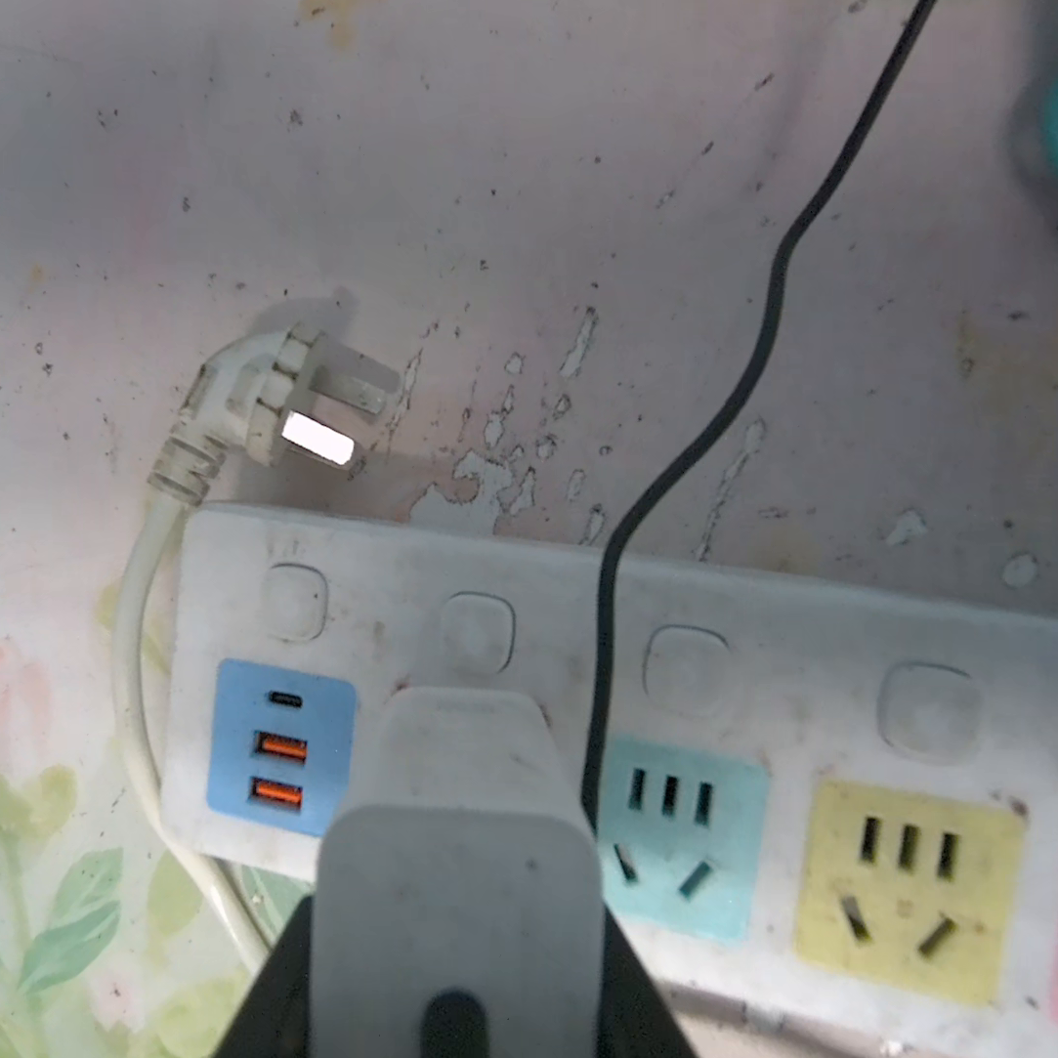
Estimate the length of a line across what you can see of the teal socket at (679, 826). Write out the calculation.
True span: about 3.4 cm
Edge pixels: (664, 928), (691, 750)
Span in the image = sqrt((691 - 664)^2 + (928 - 750)^2) = 180 px
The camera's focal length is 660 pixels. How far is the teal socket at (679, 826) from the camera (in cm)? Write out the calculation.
Depth = focal length * true span / span in the image = 660 * 3.4 / 180 = 12.5 cm
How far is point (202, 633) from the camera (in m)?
0.153
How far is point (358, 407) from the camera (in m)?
0.172
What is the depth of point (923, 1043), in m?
0.120
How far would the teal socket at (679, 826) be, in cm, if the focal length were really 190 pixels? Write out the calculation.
Depth = focal length * true span / span in the image = 190 * 3.4 / 180 = 3.6 cm
